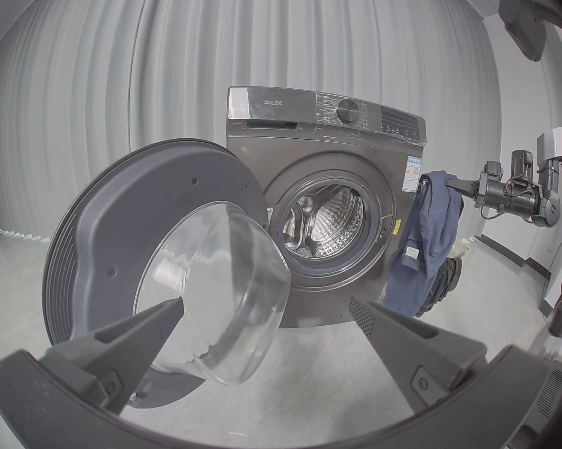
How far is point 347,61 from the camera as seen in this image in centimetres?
71.5

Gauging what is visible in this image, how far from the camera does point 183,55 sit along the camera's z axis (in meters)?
0.591

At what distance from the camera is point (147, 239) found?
0.143 metres

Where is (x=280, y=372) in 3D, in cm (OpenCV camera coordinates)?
(1.0, 52.3, 53.0)

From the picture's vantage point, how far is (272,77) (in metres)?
0.716

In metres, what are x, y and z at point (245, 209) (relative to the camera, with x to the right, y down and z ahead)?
(-0.066, -0.028, 0.325)

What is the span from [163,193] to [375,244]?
61.3cm

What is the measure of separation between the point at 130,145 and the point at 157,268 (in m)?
0.982

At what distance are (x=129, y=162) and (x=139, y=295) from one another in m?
0.131

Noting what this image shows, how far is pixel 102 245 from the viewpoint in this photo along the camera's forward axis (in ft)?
0.327

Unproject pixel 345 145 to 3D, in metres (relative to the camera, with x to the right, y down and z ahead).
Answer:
(0.171, -0.200, 0.423)

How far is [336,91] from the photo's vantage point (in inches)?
31.98

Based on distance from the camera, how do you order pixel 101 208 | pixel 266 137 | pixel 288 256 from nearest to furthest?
pixel 101 208 → pixel 266 137 → pixel 288 256

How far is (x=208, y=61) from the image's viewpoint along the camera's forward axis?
649 mm

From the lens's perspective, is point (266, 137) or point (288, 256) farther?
point (288, 256)

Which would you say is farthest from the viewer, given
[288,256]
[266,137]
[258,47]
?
[258,47]

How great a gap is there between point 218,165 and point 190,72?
0.895 m

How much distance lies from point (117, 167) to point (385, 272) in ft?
2.581

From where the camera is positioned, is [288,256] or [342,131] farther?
[288,256]

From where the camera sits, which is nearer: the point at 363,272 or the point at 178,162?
the point at 178,162

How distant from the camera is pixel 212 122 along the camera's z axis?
0.816 meters

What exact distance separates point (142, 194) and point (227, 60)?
0.973 meters

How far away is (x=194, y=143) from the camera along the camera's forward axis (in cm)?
19.1
